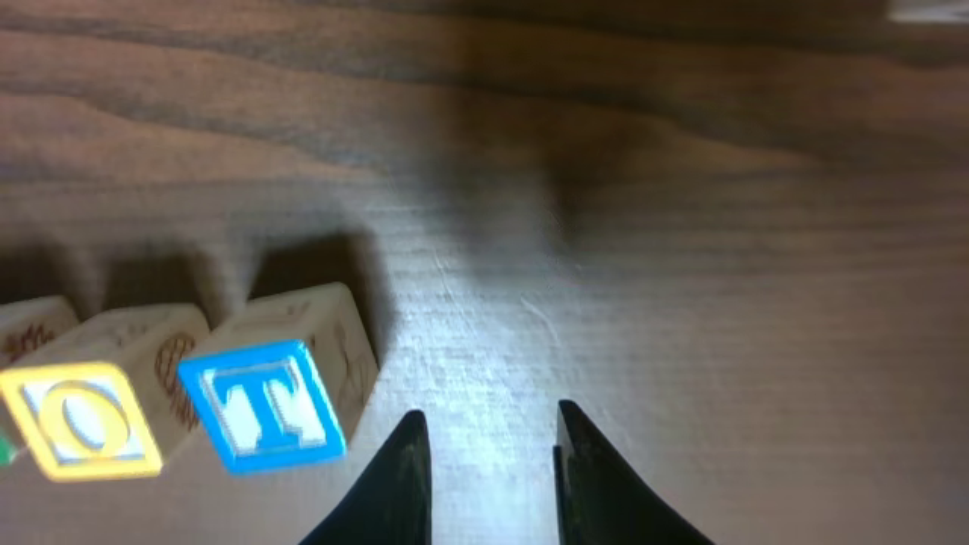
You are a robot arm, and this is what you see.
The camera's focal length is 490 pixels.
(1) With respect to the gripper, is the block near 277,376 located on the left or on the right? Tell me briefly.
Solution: I'd say left.
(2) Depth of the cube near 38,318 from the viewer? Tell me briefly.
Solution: It's about 0.124 meters away.
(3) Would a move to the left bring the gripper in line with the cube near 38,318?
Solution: yes
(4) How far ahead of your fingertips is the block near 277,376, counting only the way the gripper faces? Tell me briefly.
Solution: 0.011 meters forward.
